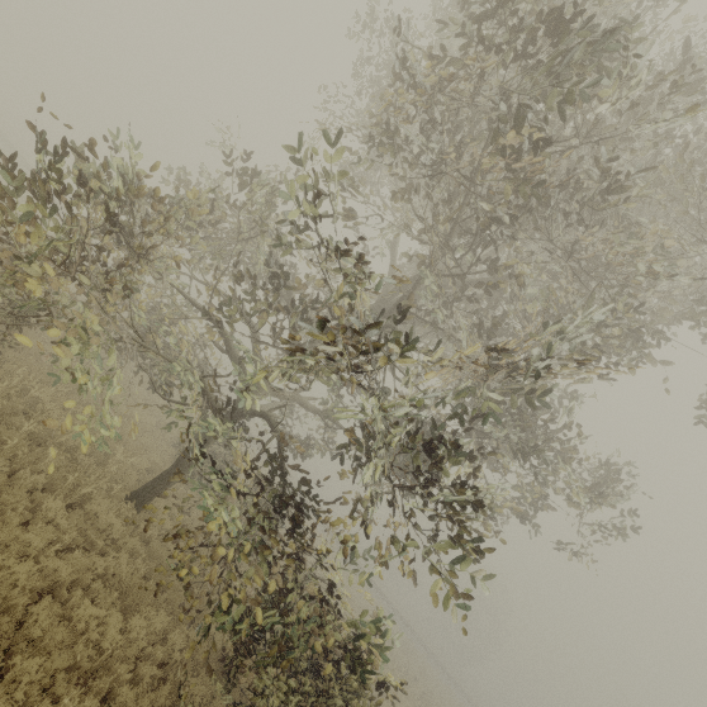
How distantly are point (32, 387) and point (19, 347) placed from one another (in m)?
1.52

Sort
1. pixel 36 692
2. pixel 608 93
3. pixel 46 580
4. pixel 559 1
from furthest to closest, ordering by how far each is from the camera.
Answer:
pixel 559 1, pixel 46 580, pixel 36 692, pixel 608 93

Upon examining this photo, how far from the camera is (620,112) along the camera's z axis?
503 centimetres

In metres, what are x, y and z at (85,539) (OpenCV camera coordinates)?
(-5.44, 3.78, 7.98)

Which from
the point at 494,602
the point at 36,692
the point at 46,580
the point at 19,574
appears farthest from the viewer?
the point at 494,602

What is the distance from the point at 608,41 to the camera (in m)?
3.84

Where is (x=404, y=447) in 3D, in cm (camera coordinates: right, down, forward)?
(68, 128, 540)

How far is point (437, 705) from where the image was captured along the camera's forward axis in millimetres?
26393

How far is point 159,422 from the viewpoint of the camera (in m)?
16.8

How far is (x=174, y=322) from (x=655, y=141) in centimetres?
1086

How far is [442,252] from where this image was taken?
719 cm

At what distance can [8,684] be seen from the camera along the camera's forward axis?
4893mm

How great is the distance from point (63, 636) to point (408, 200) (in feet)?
28.3

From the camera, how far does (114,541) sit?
865 cm

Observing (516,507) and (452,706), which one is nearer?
(516,507)

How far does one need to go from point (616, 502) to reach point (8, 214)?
13.1 metres

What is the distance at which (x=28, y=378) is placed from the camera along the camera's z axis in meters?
9.26

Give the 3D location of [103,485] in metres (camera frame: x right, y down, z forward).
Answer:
(-5.77, 3.07, 9.12)

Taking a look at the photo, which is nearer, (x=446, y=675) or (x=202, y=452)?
(x=202, y=452)
